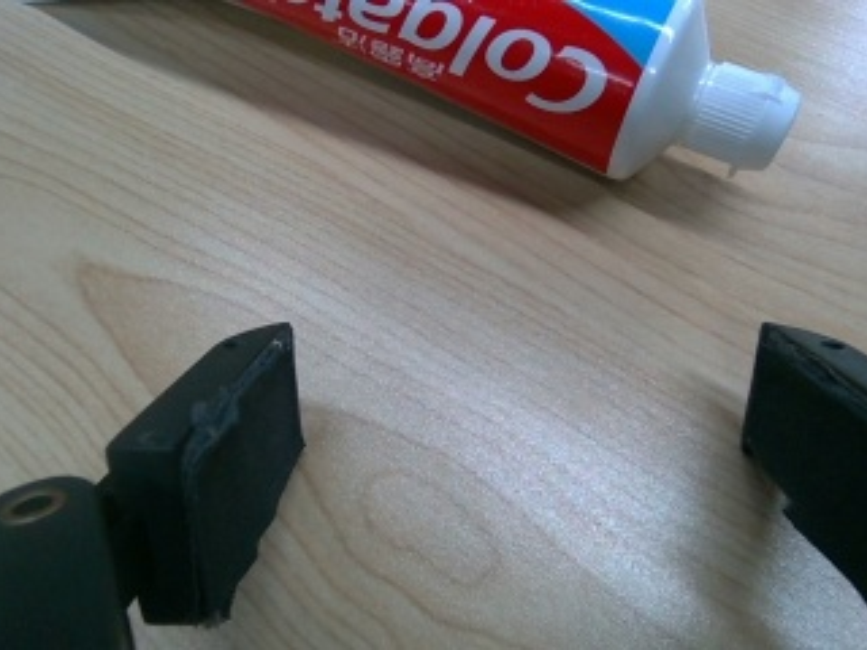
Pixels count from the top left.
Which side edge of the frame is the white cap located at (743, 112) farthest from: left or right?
left
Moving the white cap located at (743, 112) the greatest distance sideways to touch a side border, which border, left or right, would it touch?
left
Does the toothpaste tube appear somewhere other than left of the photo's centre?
yes
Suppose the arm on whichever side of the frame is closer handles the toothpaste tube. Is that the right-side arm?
yes
